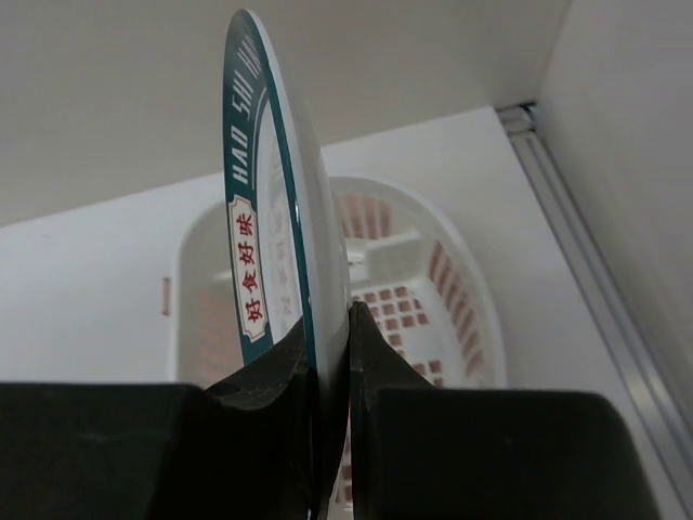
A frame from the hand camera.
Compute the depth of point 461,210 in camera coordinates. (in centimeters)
That's 64 centimeters.
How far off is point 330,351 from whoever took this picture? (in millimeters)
About 98 millimeters.
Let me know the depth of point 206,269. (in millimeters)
514 millimeters or so.
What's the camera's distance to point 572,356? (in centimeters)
Estimated at 53 centimeters.
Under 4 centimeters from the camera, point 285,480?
No.
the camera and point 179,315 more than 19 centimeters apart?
Yes.
